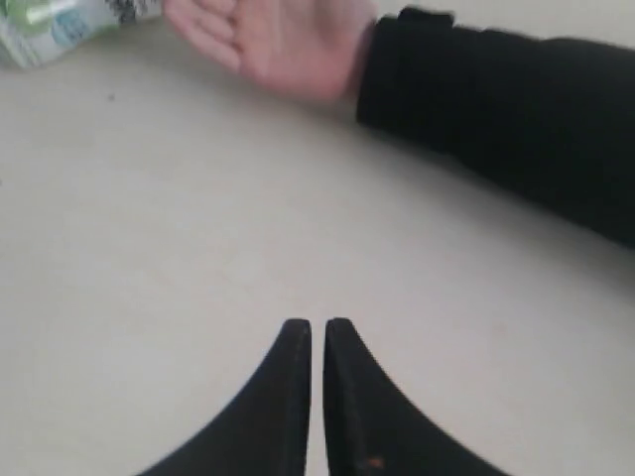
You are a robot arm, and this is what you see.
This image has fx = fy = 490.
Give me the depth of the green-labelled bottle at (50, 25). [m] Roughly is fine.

0.37

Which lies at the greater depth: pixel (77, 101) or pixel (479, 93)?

pixel (77, 101)

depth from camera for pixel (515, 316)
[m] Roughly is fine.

0.34

